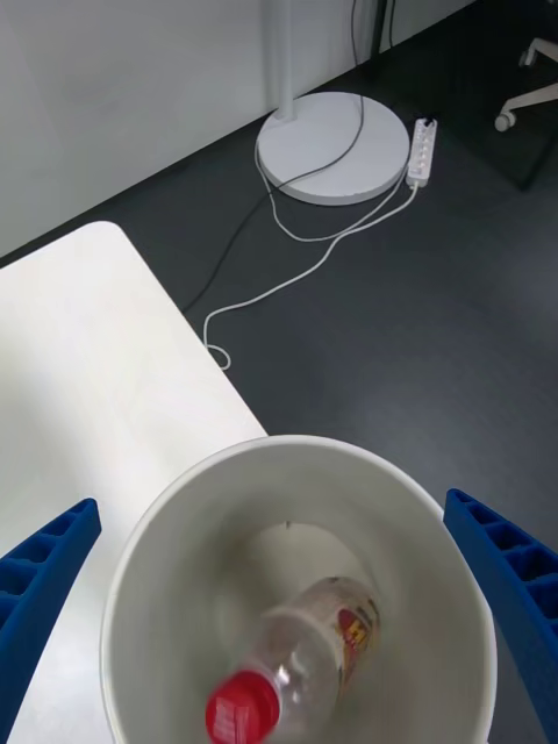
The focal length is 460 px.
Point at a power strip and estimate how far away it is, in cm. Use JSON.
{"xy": [421, 150], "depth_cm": 167.8}
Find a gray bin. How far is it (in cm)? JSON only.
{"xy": [150, 582], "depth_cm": 29.0}
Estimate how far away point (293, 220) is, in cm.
161.8
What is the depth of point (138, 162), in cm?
167.3
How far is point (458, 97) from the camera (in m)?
1.895
